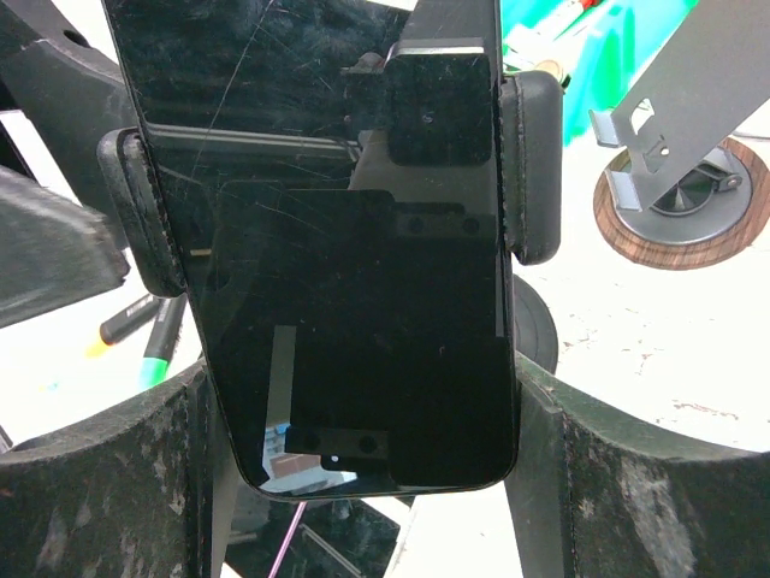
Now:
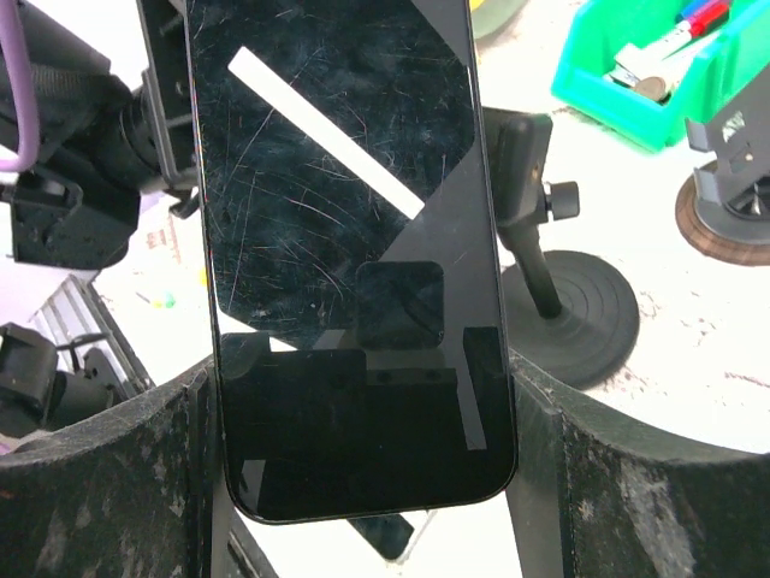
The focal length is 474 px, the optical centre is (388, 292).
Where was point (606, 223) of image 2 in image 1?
hidden
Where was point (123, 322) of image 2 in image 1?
[1, 412]
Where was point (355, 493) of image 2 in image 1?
moved
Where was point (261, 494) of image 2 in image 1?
moved
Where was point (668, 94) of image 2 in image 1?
[567, 77]
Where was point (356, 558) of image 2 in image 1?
out of view
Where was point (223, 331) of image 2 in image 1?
moved
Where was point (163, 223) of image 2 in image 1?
hidden
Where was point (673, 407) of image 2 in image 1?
hidden
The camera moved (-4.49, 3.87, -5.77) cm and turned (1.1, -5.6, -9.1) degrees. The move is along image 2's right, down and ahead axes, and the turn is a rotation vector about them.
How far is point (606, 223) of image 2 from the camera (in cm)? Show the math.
Match in image 1: hidden, so can't triangulate
Depth ≈ 36.8 cm
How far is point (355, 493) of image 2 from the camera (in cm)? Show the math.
Match in image 1: it moved, so can't triangulate
Depth ≈ 10.7 cm
